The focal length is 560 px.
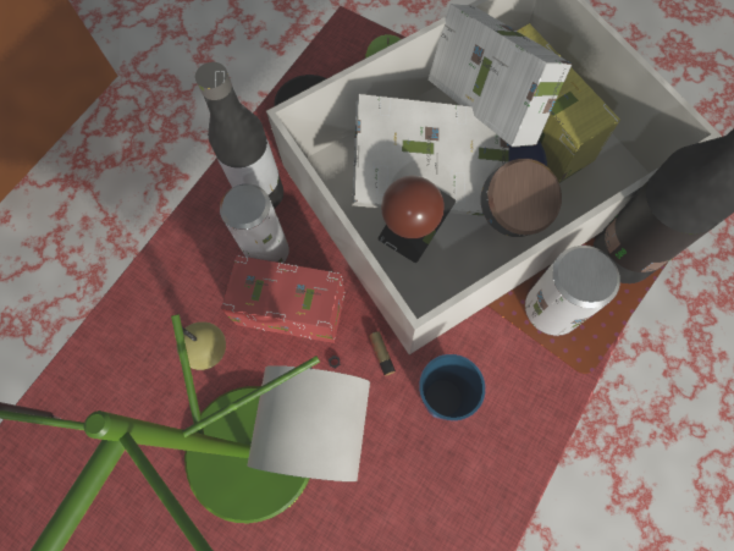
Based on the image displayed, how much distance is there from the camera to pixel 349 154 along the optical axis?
2.449ft

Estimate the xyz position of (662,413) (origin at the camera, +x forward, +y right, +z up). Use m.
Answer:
(1.432, 0.750, -0.350)

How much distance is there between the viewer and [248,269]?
24.54 inches

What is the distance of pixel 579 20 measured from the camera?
2.266ft

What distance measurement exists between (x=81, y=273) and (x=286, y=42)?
0.974 m

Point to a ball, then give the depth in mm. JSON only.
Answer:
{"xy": [204, 345], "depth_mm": 487}

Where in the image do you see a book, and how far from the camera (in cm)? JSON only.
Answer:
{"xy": [423, 149], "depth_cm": 64.0}

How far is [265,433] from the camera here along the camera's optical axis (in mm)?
417

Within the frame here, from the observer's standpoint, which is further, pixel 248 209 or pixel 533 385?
pixel 533 385

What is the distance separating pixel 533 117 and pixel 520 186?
73mm

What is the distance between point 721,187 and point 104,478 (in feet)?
1.685

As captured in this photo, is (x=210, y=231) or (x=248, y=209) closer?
(x=248, y=209)

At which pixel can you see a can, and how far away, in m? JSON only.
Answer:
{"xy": [572, 290], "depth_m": 0.553}

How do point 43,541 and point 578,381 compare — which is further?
point 578,381

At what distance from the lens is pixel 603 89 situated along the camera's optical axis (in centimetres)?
71.8

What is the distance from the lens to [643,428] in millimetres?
1422

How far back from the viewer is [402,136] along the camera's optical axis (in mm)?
637

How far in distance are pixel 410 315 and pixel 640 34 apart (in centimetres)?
174.6

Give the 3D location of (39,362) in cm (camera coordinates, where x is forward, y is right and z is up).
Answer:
(151.4, -88.0, -23.3)

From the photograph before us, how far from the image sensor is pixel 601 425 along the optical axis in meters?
1.426
